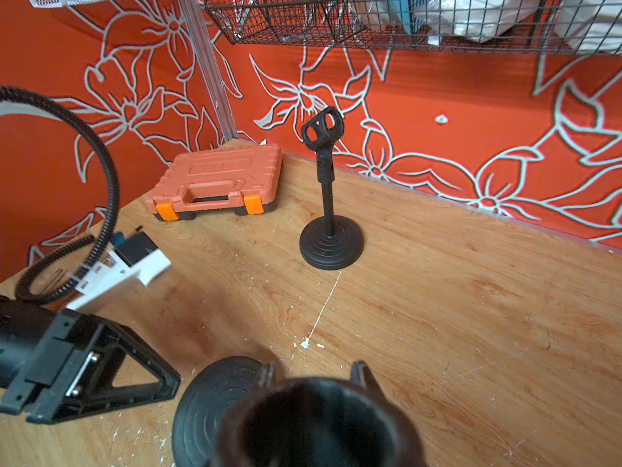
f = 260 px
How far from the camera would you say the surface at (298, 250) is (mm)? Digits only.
474
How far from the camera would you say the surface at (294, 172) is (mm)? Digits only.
647
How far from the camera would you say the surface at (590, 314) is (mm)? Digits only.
336
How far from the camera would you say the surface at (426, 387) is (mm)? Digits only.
305
